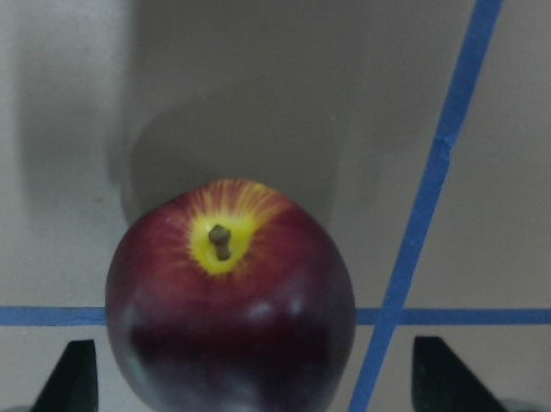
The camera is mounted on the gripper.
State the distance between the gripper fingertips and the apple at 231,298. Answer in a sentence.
The apple at 231,298 sits 1.2 inches from the gripper's fingertips.
